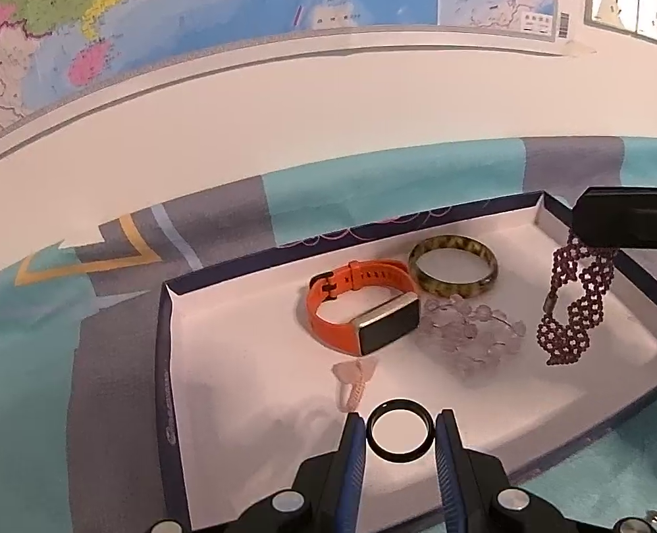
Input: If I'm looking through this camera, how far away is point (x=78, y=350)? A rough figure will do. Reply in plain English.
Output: Point (x=78, y=350) lies at roughly 25 cm from the camera.
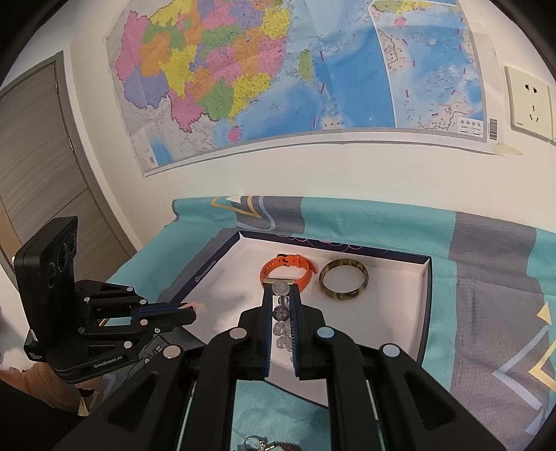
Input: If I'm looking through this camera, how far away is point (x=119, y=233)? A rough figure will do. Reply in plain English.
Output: Point (x=119, y=233) lies at roughly 117 cm from the camera.
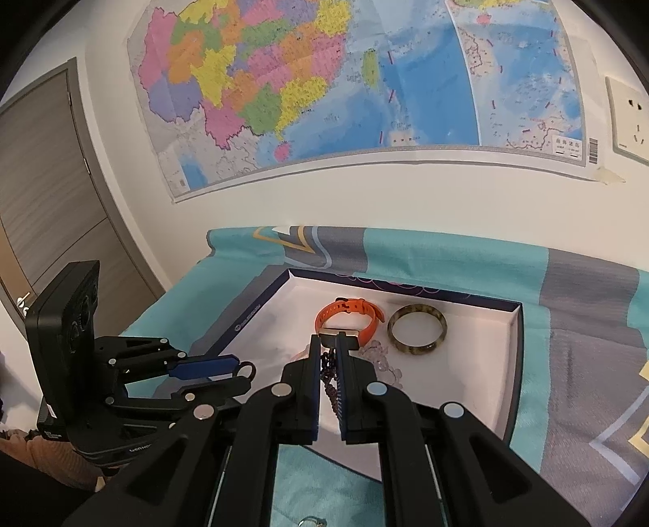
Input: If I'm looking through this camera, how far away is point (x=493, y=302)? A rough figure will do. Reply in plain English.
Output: Point (x=493, y=302) lies at roughly 20 cm from the camera.
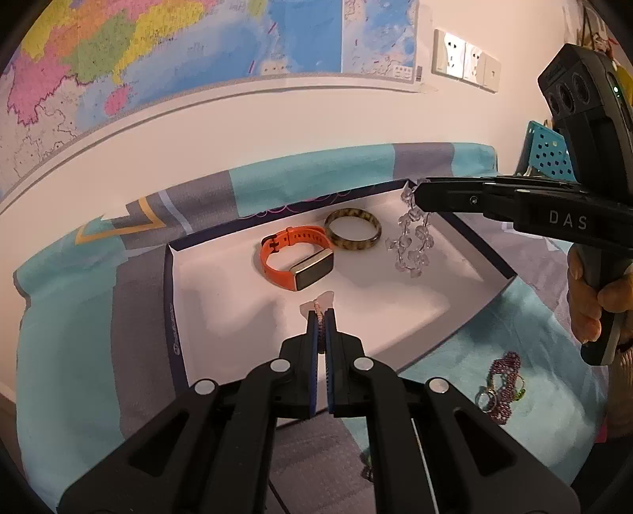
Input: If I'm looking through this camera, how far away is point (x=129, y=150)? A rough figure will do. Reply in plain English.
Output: Point (x=129, y=150) lies at roughly 20 cm from the camera.
